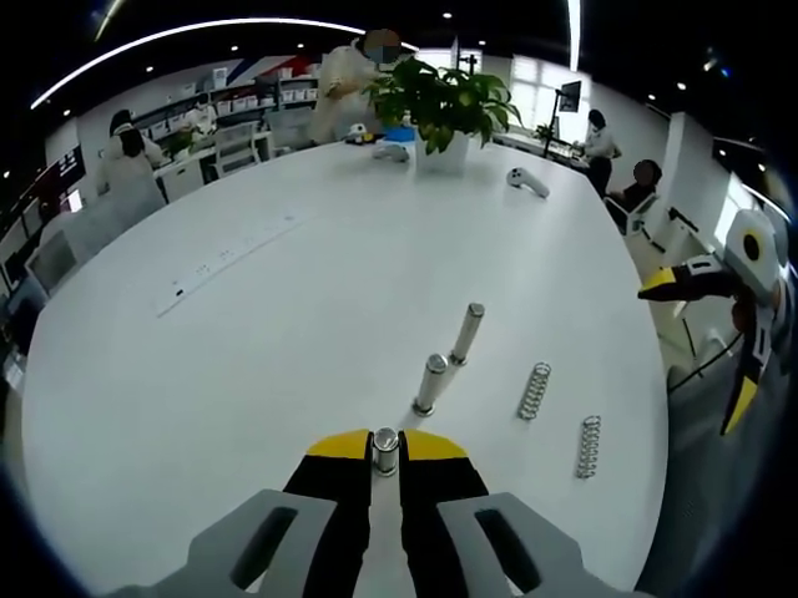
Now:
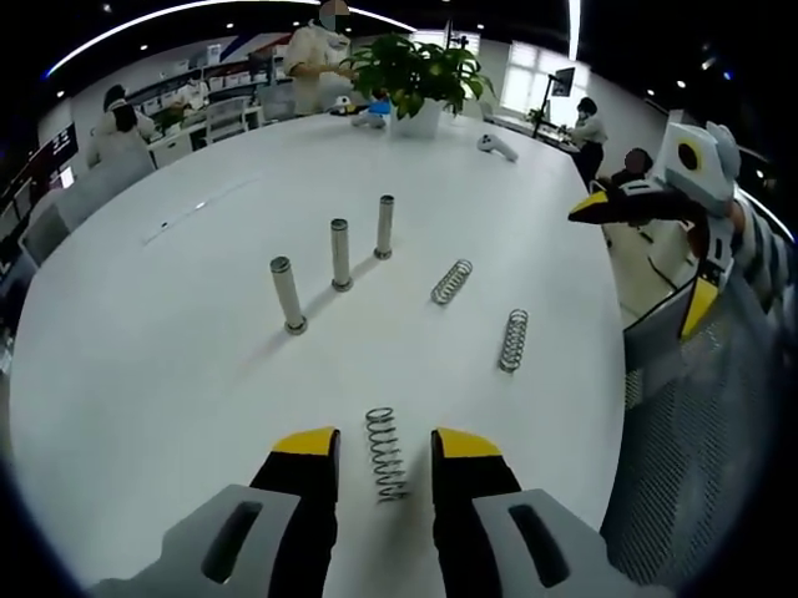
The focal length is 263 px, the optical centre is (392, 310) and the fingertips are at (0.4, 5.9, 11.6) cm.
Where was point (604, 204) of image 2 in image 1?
[672, 285]
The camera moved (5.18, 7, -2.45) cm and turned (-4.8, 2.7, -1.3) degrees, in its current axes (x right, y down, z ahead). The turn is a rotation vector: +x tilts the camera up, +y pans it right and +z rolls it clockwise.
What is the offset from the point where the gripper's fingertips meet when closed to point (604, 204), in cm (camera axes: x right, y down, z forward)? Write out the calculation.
In image 1: (672, 285)
Lens distortion: too large to triangulate
Depth ≈ 17.0 cm
Right of the camera ≈ 19.7 cm
Down from the camera ≈ -9.8 cm
From the fingertips = (right, down, depth) - fingertips = (19.7, -9.8, 17.0) - (0.4, 5.9, 11.6) = (19.3, -15.7, 5.4) cm
Between the fingers? no
